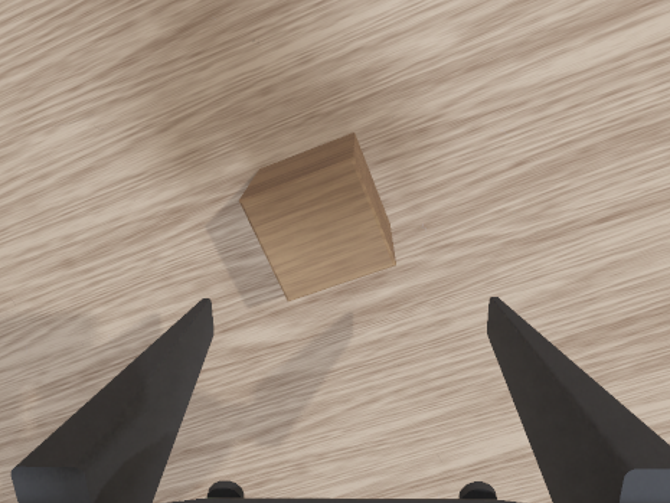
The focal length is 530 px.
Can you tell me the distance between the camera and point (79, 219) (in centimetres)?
22.1

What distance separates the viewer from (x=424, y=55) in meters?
0.19

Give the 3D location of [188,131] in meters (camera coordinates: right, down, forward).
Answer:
(-0.057, -0.047, 0.204)

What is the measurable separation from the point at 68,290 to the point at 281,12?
0.15 meters

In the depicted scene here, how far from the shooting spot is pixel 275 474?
0.28m

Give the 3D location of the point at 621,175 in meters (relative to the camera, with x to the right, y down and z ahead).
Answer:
(0.111, -0.030, 0.203)

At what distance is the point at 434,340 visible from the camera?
0.24m

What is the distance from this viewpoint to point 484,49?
18.6 centimetres

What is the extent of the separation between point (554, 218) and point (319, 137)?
0.10 meters

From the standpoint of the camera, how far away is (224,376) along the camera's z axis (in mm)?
251

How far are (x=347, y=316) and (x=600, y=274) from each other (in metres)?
0.11

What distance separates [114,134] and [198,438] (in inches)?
6.02

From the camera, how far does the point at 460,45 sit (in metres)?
0.19

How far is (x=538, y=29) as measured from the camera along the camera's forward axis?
0.18 m
